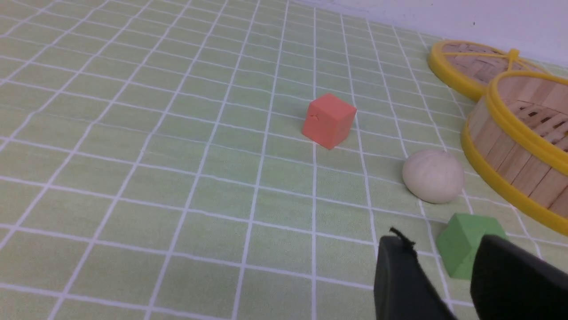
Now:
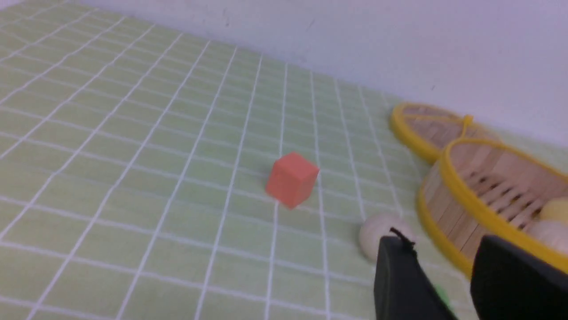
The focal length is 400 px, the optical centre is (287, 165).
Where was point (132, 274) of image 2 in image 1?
[179, 212]
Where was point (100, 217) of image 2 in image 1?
[142, 161]
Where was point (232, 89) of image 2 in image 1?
[260, 36]
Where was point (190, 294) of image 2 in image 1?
[237, 228]
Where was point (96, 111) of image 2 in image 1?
[127, 62]
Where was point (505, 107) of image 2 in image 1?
[553, 37]
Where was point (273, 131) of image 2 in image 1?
[305, 75]
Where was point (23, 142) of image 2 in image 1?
[60, 94]
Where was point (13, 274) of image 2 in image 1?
[64, 215]
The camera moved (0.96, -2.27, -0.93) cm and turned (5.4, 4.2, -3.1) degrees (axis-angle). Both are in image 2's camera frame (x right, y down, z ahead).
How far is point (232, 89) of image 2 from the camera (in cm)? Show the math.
Match in image 1: (260, 36)
Lens distortion: small
Corrected for the turn = (260, 36) rotated by (-5.4, -4.2, 3.1) degrees = (237, 74)
Shift in y = 74 − 89 = -15 px
Pixels from centre = 74 − 165 = -91 px
Depth = (focal length × move down − pixels from centre × move ahead) / shift = (400 × (-2.27) − (-91) × (-0.93)) / (-15) = (-908 − 84.63) / (-15) = -992.63 / (-15) = 66.2 cm
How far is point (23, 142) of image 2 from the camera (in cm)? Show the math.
Match in image 1: (60, 94)
Lens distortion: small
Corrected for the turn = (60, 94) rotated by (-5.4, -4.2, 3.1) degrees = (26, 117)
Shift in y = 117 − 142 = -25 px
Pixels from centre = 117 − 165 = -48 px
Depth = (focal length × move down − pixels from centre × move ahead) / shift = (400 × (-2.27) − (-48) × (-0.93)) / (-25) = (-908 − 44.64) / (-25) = -952.64 / (-25) = 38.1 cm
